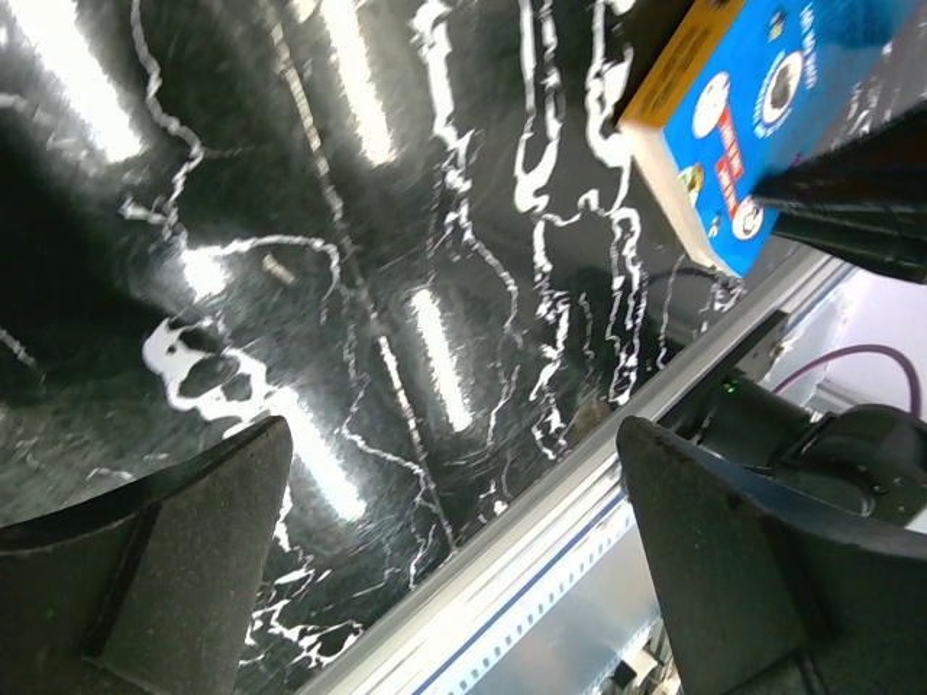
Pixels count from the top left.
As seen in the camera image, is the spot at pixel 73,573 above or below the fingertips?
below
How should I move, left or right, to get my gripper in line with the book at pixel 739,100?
right
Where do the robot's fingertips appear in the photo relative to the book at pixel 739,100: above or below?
below
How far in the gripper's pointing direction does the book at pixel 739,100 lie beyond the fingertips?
14.9 centimeters
